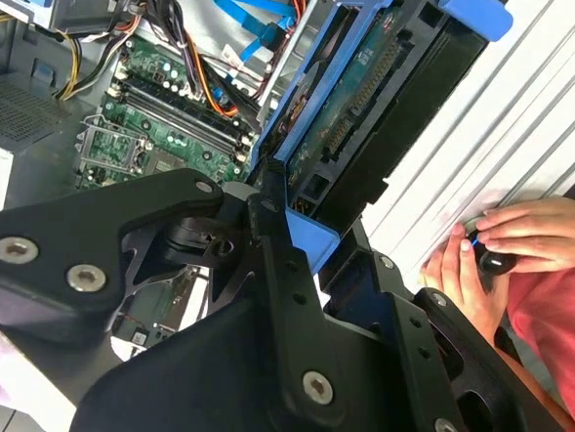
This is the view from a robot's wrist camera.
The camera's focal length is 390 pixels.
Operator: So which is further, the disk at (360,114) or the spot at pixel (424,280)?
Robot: The spot at pixel (424,280).
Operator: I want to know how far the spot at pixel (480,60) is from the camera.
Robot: 416 millimeters.
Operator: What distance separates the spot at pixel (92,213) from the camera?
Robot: 79 millimeters.
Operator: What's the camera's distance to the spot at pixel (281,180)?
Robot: 137 millimeters.
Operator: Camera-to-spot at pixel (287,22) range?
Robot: 322 millimeters.
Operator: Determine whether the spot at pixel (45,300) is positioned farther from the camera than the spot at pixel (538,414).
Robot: No.
